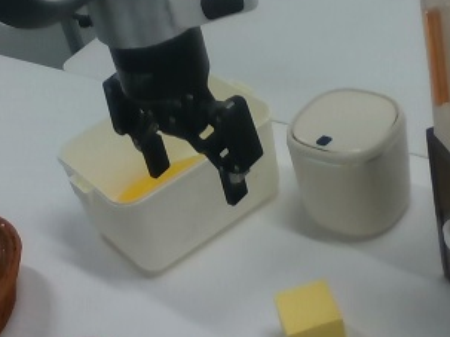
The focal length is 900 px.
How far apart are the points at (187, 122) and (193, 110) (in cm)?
1.8
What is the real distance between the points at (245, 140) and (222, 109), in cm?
3.4
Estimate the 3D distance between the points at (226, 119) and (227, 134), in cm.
1.4
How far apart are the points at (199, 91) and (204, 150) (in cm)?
5.1
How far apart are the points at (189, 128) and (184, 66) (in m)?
0.060
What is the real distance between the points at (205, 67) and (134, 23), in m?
0.083
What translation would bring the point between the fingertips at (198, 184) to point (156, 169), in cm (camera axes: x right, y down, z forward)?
-3.8, -1.1, 2.0
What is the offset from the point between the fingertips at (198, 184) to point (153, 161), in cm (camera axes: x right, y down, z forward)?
-4.0, -2.0, 1.5
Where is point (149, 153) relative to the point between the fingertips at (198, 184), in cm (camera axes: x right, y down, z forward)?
-4.4, -2.7, 0.8
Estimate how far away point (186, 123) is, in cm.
73.1
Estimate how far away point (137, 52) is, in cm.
69.1
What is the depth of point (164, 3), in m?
0.656
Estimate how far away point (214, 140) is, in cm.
73.7
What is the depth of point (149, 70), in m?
0.689
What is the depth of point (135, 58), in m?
0.685
